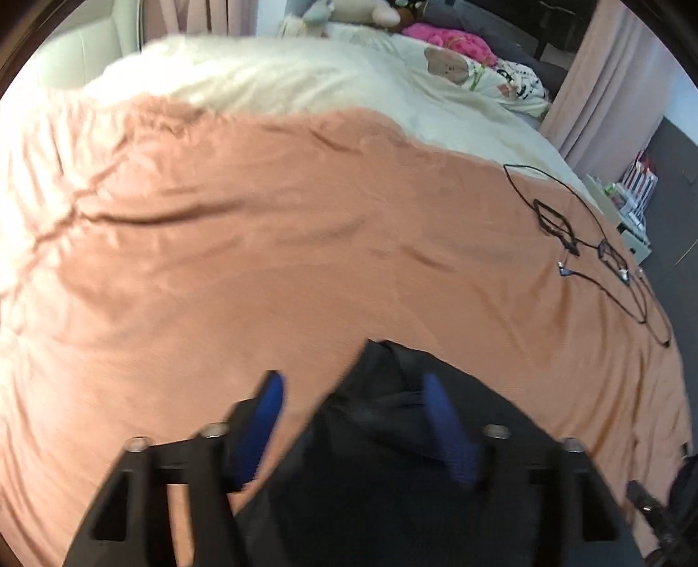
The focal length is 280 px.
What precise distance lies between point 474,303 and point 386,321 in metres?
0.086

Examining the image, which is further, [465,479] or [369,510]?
[369,510]

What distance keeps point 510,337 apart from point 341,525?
0.670ft

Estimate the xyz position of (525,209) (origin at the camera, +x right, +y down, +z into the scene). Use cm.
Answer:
(27.7, -12.2, 37.1)

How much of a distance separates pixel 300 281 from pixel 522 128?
0.964 metres

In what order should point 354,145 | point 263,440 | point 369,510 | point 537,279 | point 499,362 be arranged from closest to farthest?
point 263,440 → point 369,510 → point 499,362 → point 537,279 → point 354,145

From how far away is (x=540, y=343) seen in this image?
0.738ft

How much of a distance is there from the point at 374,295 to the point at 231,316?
0.111 metres

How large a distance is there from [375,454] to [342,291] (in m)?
0.121

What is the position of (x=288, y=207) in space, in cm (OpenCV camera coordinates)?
(-5.7, -7.2, 25.6)

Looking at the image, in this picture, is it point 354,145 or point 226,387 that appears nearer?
point 226,387

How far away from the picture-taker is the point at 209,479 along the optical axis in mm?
50

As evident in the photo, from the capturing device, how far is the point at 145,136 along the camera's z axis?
32.2 cm

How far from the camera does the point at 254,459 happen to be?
0.232 ft

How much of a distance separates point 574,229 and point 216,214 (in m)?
0.558

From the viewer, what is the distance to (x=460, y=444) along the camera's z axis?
0.218ft

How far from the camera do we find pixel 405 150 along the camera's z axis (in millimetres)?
370

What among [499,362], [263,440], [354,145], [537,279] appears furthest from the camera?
[354,145]

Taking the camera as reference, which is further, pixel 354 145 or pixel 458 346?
pixel 354 145

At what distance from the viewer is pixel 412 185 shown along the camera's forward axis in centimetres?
31.3

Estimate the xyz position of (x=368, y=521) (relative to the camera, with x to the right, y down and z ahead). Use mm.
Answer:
(11, 141, 123)

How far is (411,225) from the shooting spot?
265 millimetres

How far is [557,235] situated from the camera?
13.58 inches
